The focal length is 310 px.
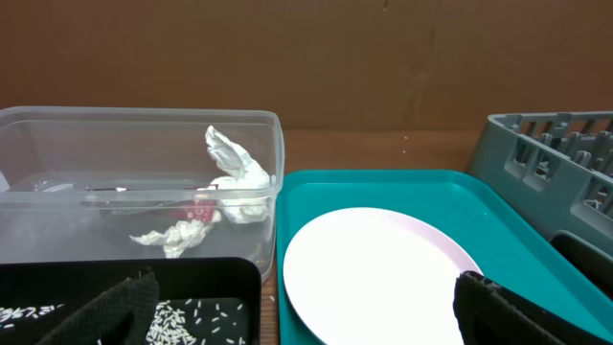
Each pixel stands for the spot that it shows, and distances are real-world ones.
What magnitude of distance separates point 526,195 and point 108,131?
53.0 centimetres

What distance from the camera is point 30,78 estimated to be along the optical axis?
536 mm

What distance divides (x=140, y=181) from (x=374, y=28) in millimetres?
453

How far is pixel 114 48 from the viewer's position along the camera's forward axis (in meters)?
0.52

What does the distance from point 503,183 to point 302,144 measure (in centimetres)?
32.0

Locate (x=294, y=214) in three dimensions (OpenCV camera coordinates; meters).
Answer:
(-0.017, 0.050, 0.386)

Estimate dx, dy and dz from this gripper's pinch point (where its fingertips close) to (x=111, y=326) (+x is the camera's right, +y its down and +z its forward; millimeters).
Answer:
(-46, 3, -21)

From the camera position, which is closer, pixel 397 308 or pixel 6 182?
pixel 397 308

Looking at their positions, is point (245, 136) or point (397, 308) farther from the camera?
point (245, 136)

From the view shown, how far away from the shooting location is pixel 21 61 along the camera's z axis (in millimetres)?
522

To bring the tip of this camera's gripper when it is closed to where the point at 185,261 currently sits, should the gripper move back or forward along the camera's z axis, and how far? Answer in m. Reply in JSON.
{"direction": "forward", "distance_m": 0.162}

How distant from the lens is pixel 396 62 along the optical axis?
580mm

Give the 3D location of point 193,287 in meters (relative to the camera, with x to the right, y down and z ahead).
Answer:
(-0.098, 0.098, 0.267)

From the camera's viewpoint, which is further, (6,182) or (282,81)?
(282,81)

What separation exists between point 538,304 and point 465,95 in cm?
45.4

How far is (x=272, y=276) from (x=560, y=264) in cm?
30.4

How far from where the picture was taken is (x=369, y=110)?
2.047 feet

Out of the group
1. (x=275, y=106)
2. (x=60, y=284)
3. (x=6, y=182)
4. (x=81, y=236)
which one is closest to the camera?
(x=60, y=284)

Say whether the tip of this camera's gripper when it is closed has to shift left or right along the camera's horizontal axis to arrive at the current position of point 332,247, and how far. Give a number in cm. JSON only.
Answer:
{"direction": "right", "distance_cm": 2.7}

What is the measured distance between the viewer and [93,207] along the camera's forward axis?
0.839 feet

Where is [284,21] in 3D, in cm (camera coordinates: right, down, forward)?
(-3.9, -25.8, 52.6)

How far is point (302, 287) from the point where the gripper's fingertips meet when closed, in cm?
18.9

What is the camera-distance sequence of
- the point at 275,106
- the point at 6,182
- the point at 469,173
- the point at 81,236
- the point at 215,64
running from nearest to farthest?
1. the point at 81,236
2. the point at 6,182
3. the point at 469,173
4. the point at 215,64
5. the point at 275,106

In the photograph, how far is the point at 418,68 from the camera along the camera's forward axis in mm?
591

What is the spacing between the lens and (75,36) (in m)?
0.51

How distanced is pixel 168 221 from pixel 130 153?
162 millimetres

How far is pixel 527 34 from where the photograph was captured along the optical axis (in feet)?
1.91
